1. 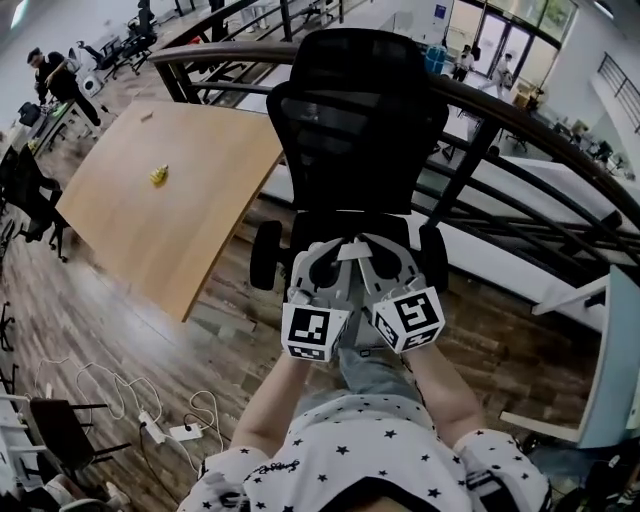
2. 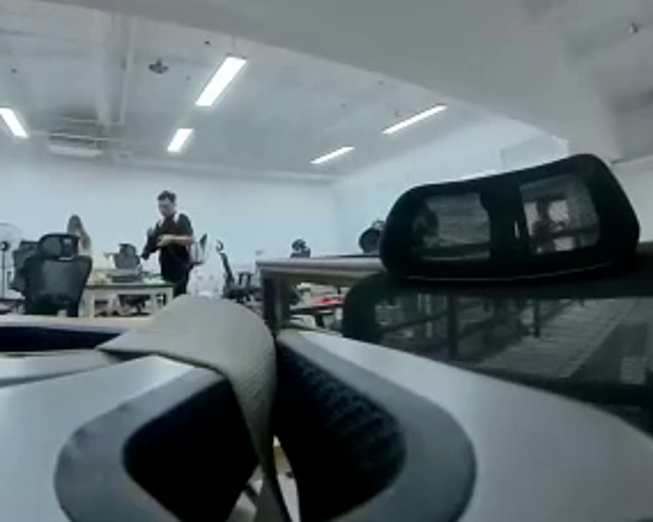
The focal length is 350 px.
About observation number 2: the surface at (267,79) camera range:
4.05m
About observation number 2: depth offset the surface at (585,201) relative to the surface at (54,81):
-2.80m
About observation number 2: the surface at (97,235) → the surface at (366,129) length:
4.62m
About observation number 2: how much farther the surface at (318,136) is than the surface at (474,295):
4.71m
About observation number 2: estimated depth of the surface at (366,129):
5.17m
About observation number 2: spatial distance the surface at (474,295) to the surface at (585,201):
0.20m
